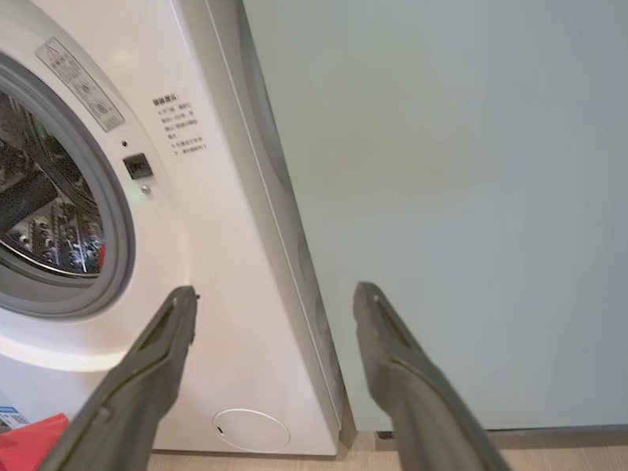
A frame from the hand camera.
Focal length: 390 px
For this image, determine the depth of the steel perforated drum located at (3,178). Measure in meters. 0.58 meters
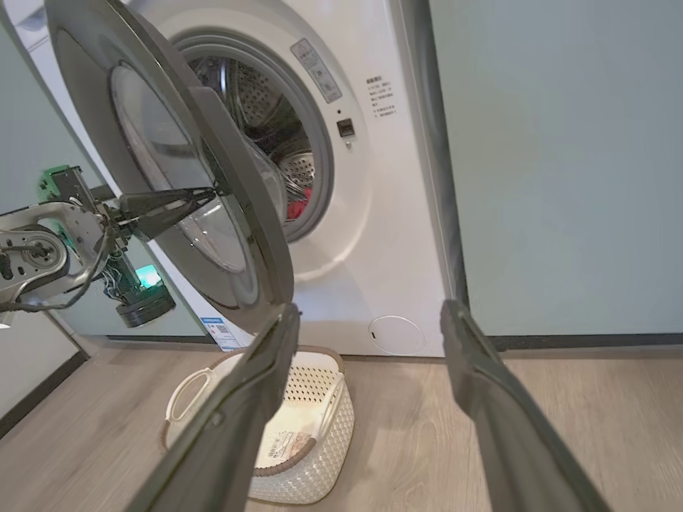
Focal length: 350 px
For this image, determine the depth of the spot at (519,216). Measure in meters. 0.47 meters
